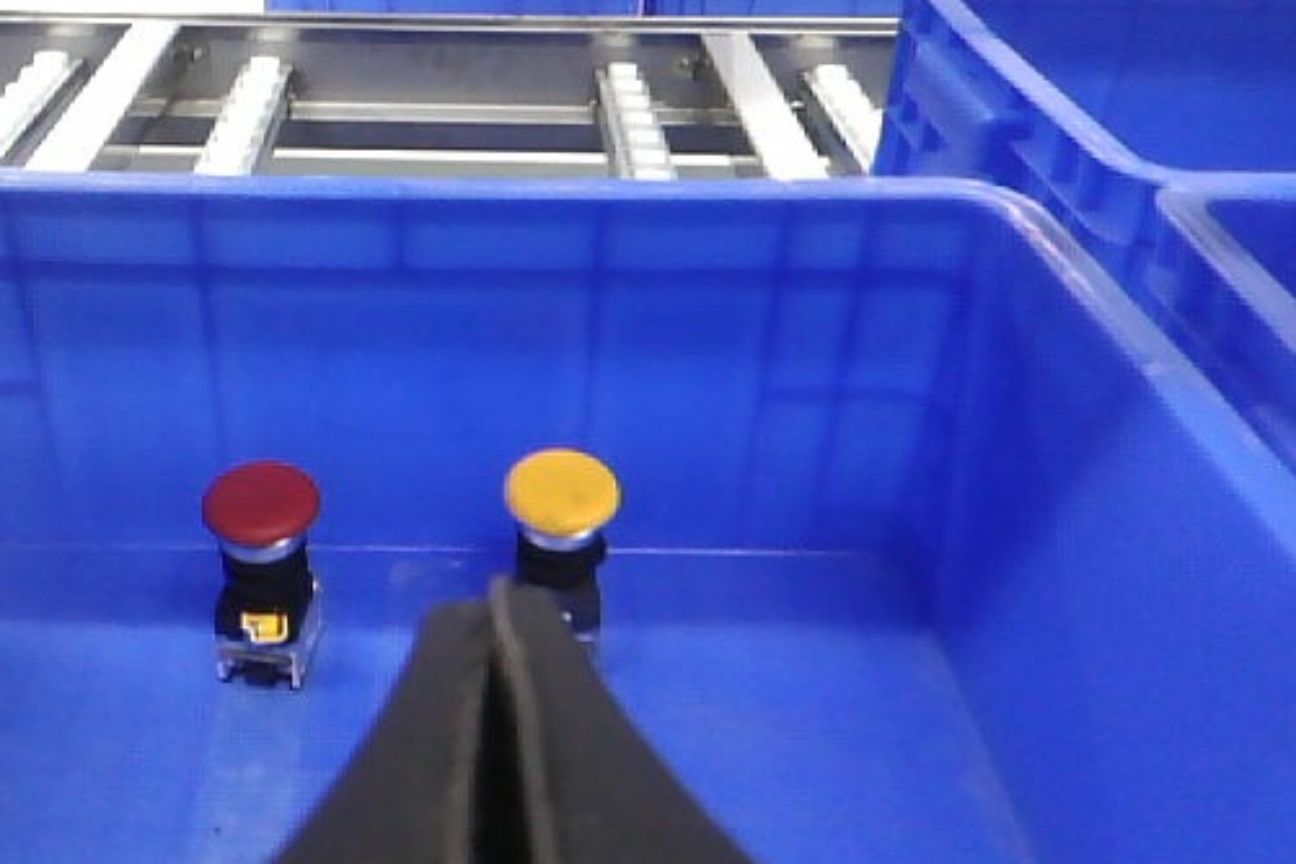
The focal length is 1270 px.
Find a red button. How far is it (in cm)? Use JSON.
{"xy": [259, 503], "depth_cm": 42.3}
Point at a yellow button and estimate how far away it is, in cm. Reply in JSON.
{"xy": [560, 490], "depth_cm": 42.8}
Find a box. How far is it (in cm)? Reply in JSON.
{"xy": [955, 567], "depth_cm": 45.9}
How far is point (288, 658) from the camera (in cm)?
44.4
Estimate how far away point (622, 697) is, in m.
0.454
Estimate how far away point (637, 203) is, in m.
0.436
